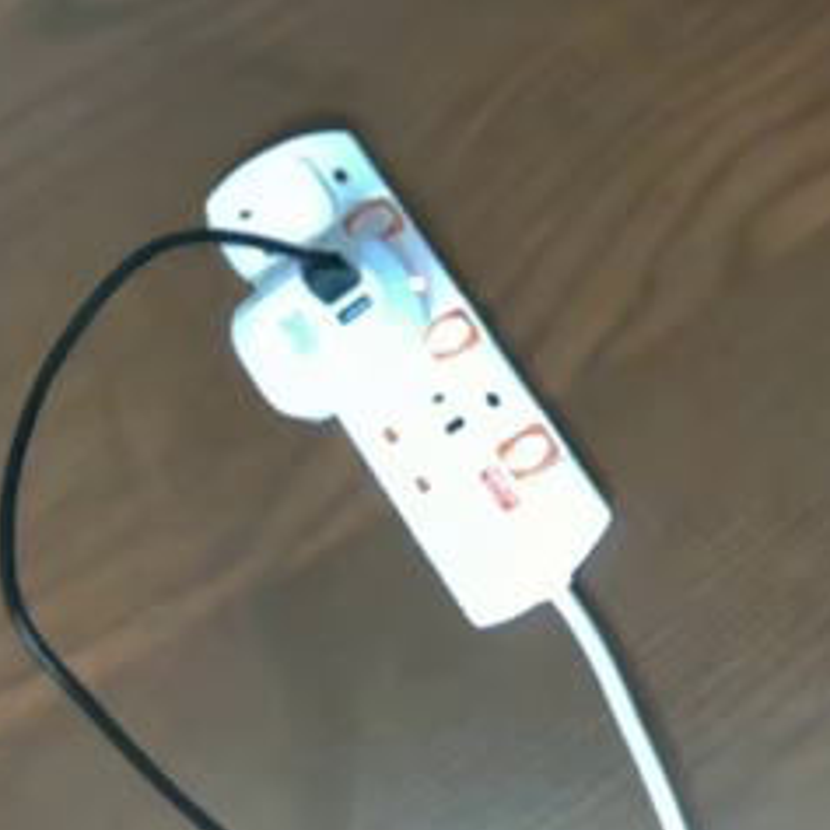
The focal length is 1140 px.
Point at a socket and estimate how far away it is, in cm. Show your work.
Location: (390, 365)
Edges: (239, 165), (544, 597)
Span in pixels = √((544 − 239)² + (597 − 165)²) = 529 px
Actual span ≈ 20.6 cm
Depth = focal length × actual span ÷ span in pixels = 1140 × 20.6 ÷ 529 = 44.4 cm
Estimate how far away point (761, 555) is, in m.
0.427
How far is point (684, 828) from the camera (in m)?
0.419
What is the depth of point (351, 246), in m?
0.412
